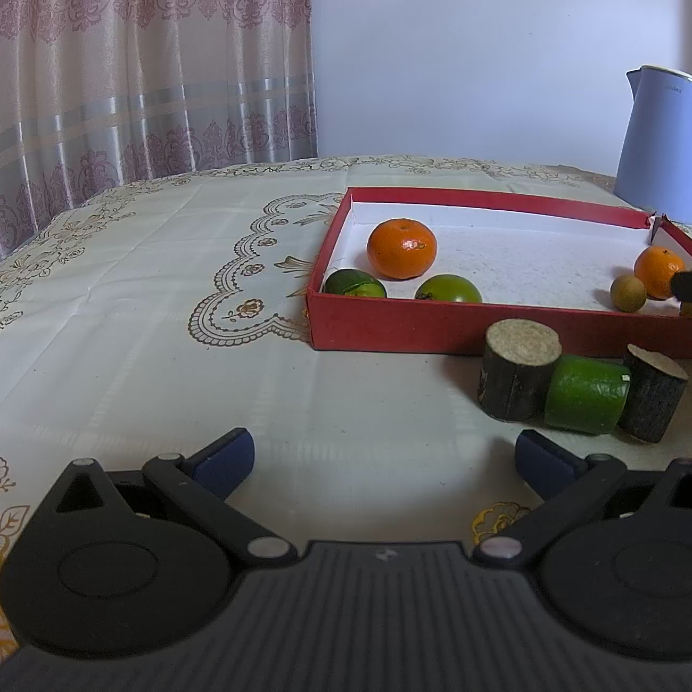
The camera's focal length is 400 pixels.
### Splitting the image with a vertical line between the large orange @ <401, 246> and the light blue kettle @ <667, 155>, is the light blue kettle @ <667, 155> in the left or right part?
right

### Suppose the large orange @ <401, 246> got nudged directly away from the light blue kettle @ <667, 155>. Would it move to the left or right in the image?
left

### From the point of view of a person staring straight into this camera, is the red box @ <489, 239> toward their left or right?
left

